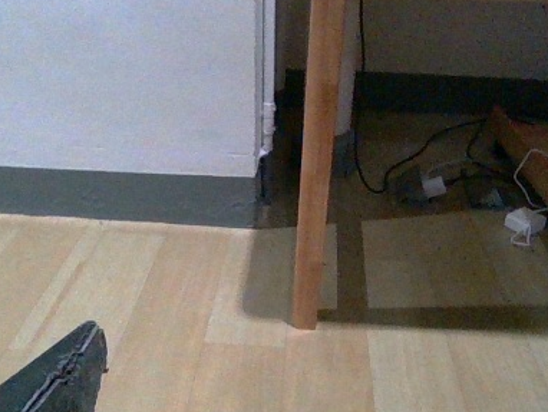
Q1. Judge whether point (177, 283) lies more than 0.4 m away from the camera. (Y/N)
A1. Y

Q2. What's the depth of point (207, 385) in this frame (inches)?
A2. 30.2 in

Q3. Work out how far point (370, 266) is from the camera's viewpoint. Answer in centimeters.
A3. 100.5 cm

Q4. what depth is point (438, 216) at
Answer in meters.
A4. 1.159 m

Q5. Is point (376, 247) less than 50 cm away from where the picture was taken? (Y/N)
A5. N

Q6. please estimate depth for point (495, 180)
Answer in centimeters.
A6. 127.7 cm

